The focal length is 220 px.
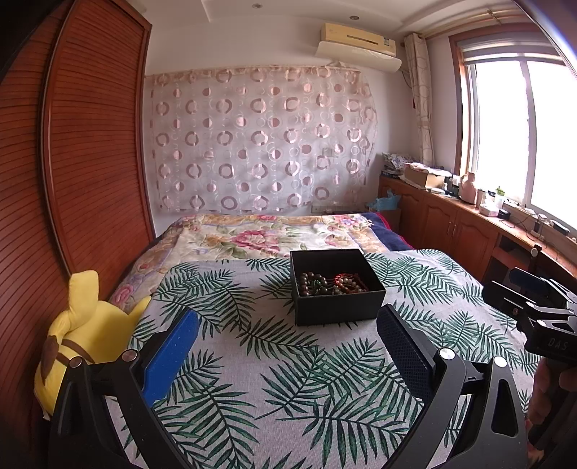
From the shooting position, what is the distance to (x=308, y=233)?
1339 mm

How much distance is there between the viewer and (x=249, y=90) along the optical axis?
169.7 cm

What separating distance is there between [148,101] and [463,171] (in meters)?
3.121

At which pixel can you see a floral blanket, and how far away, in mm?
[260,235], 1323 mm

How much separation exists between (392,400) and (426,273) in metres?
0.319

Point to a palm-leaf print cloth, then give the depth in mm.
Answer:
(252, 360), 254 mm

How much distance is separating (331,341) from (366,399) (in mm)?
101

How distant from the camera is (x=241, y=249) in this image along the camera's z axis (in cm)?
112.4

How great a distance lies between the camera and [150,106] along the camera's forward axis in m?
1.568

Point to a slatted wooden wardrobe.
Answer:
(83,162)

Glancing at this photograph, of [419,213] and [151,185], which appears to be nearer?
[419,213]

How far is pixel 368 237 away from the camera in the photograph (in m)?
1.303

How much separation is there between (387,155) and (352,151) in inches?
15.56

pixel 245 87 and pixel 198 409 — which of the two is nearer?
pixel 198 409

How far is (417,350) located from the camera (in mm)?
67

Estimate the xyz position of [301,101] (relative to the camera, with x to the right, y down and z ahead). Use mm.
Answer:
(129, -1381, 1802)

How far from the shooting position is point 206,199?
2.099m

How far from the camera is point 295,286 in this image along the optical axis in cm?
31.6

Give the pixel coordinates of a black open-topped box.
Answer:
[339,310]

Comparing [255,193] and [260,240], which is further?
[255,193]

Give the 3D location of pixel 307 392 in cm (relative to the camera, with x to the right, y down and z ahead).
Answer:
(2.2, 16.7, 21.3)
